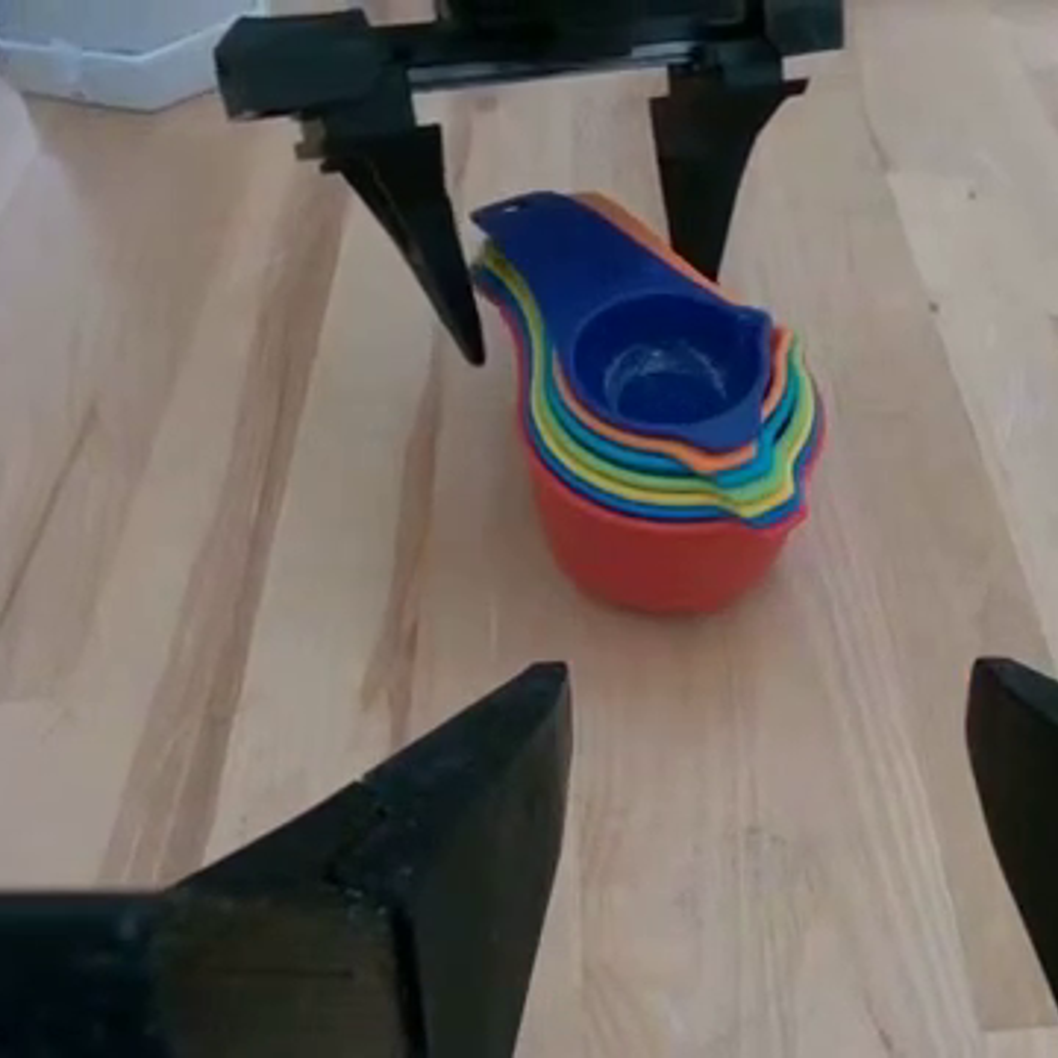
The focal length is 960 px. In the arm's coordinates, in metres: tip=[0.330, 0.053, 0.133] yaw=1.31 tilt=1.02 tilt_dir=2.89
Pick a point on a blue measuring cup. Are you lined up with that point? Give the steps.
Blue measuring cup: at (659, 348)
Spot straight below the gripper: (724, 997)
Offset right in the picture ≈ -0.016 m
Offset up in the picture ≈ 0.155 m
Picture right, in the arm's axes = (cos(yaw), sin(yaw)) = (cos(1.31), sin(1.31)) = (0.258, 0.966)
Picture up, in the arm's axes = (-sin(yaw), cos(yaw)) = (-0.966, 0.258)
Move = offset right × picture right + offset up × picture up = -0.016 × (0.258, 0.966) + 0.155 × (-0.966, 0.258) = (-0.154, 0.025) m
Target = tip + move = (0.330, 0.053) + (-0.154, 0.025) = (0.176, 0.078) m
Distance to move = √((-0.154)² + 0.025²) = 0.156 m
Lined up (within 0.02 m)? 0.156 ≥ 0.02, so no
